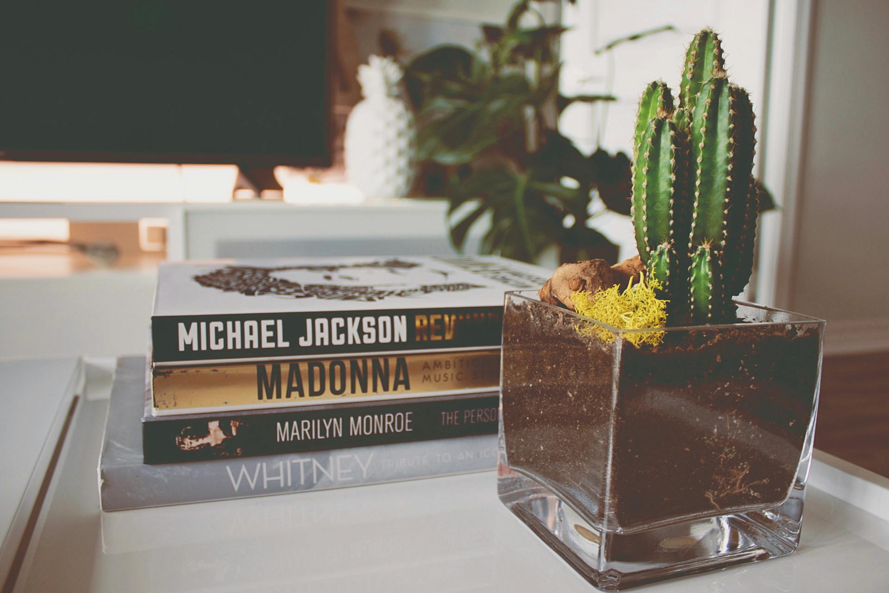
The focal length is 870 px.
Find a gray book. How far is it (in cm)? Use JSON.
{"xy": [259, 471], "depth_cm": 42.0}
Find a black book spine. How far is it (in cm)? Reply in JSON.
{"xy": [316, 428], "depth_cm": 42.4}
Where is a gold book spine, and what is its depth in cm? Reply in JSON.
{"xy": [322, 381], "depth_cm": 42.8}
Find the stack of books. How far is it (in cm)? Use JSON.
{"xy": [309, 377], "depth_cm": 42.5}
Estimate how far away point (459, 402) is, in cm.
44.8
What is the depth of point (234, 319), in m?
0.41
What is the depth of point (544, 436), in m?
0.37
